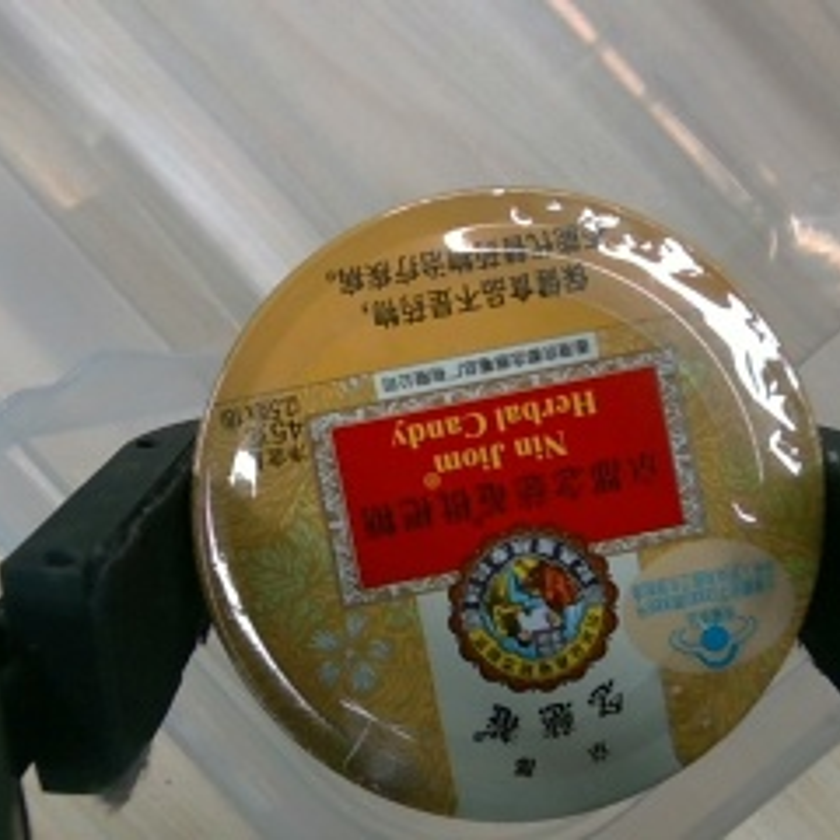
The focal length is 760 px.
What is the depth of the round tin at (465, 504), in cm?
7.2
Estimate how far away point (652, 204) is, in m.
0.189
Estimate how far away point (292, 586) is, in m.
0.070
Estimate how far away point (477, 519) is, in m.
0.070
